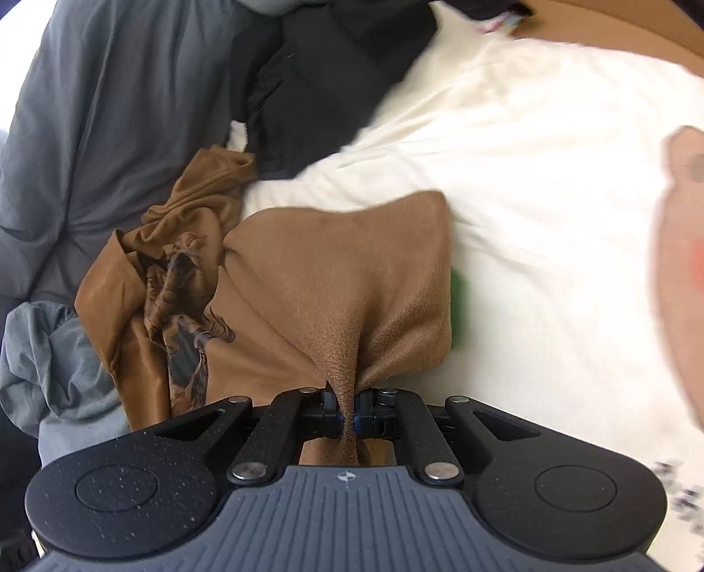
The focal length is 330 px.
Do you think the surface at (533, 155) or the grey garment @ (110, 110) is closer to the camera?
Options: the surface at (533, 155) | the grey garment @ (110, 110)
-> the surface at (533, 155)
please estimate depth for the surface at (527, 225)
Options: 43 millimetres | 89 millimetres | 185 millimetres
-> 185 millimetres
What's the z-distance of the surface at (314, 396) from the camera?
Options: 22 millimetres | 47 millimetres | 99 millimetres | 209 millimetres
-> 99 millimetres
